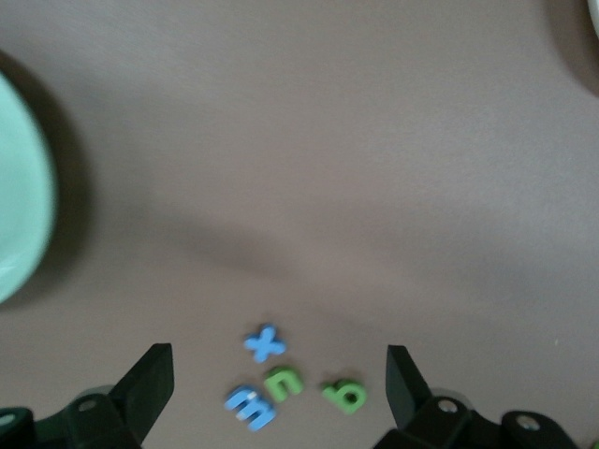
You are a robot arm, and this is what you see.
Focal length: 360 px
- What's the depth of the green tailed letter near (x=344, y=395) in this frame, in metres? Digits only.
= 0.291
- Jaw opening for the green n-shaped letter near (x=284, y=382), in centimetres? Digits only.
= 2.6
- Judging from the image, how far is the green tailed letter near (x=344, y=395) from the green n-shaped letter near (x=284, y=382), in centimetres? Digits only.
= 5.0
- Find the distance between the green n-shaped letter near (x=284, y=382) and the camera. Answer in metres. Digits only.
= 0.289
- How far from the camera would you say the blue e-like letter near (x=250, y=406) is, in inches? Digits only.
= 11.3
